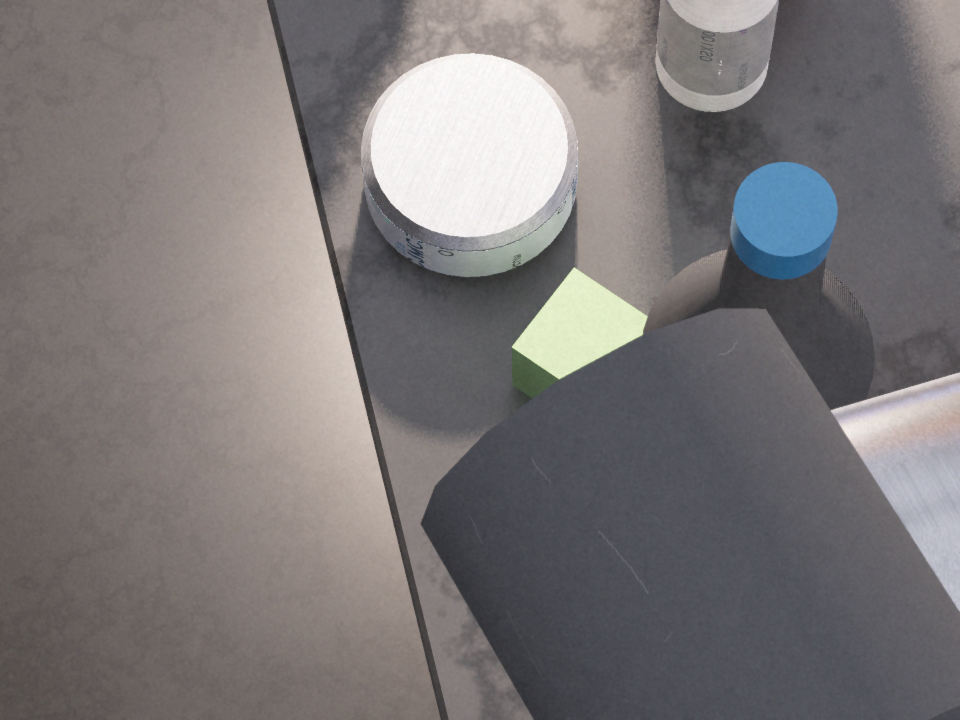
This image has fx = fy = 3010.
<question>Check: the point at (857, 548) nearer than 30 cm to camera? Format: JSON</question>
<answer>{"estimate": false}</answer>
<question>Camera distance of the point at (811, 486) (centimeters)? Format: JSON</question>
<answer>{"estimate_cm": 68.2}</answer>
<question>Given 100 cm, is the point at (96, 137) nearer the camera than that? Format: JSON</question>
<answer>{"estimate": false}</answer>
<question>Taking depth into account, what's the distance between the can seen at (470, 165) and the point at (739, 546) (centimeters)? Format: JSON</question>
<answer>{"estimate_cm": 51.9}</answer>
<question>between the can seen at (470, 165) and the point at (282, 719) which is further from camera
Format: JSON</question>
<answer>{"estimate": "point at (282, 719)"}</answer>
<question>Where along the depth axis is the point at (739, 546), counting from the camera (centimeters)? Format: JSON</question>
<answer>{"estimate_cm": 66.9}</answer>
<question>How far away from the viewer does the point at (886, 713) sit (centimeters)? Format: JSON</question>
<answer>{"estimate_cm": 65.5}</answer>
